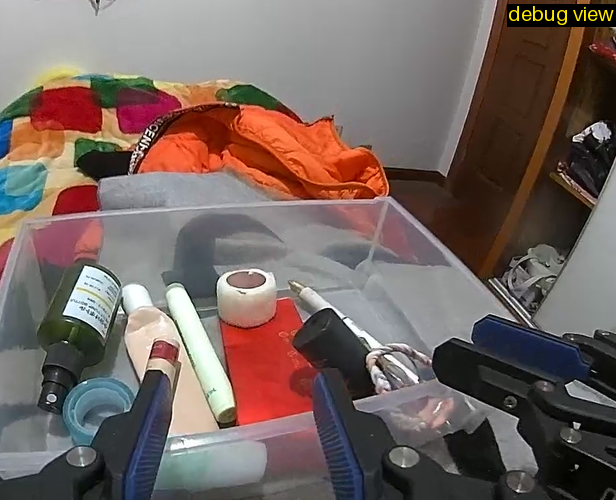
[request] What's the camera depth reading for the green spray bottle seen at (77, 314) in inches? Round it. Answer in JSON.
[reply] {"answer_in": 7}
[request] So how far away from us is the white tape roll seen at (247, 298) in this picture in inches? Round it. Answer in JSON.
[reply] {"answer_in": 10}
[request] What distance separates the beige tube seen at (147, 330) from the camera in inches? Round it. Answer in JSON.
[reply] {"answer_in": 9}
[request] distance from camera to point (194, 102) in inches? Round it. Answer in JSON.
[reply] {"answer_in": 34}
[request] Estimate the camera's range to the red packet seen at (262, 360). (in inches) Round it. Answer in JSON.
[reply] {"answer_in": 9}
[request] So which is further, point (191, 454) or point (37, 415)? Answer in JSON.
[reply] {"answer": "point (37, 415)"}
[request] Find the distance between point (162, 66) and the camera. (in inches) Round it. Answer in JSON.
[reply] {"answer_in": 59}
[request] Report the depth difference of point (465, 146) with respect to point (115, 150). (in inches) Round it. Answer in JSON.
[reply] {"answer_in": 68}
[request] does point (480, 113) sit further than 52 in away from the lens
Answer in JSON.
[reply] {"answer": true}
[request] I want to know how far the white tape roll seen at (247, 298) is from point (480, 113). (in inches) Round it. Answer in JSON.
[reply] {"answer_in": 94}
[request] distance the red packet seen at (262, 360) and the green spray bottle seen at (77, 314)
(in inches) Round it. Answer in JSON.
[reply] {"answer_in": 4}
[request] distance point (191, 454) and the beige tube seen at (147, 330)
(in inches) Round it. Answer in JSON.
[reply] {"answer_in": 5}
